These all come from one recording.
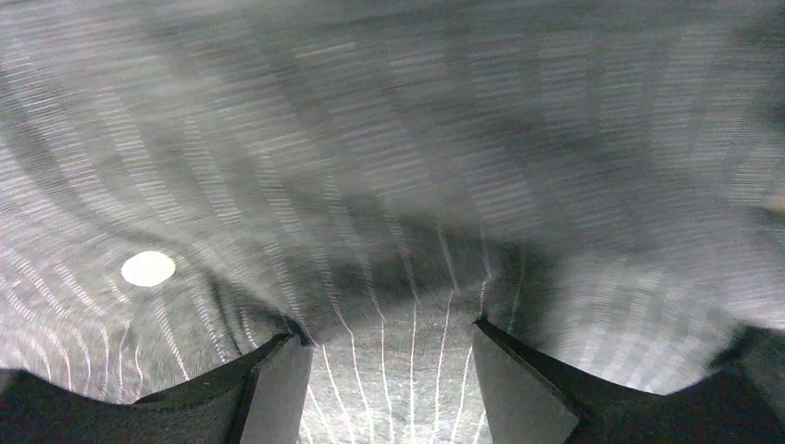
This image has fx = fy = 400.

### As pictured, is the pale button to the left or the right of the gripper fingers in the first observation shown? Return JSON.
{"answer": "left"}

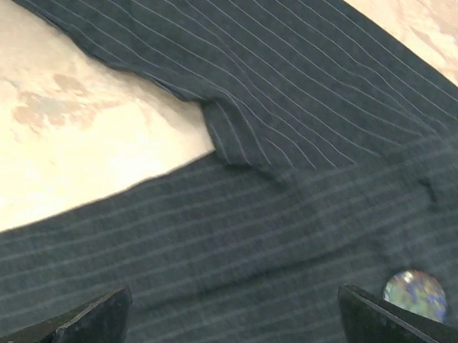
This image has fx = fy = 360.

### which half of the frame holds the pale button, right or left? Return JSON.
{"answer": "right"}

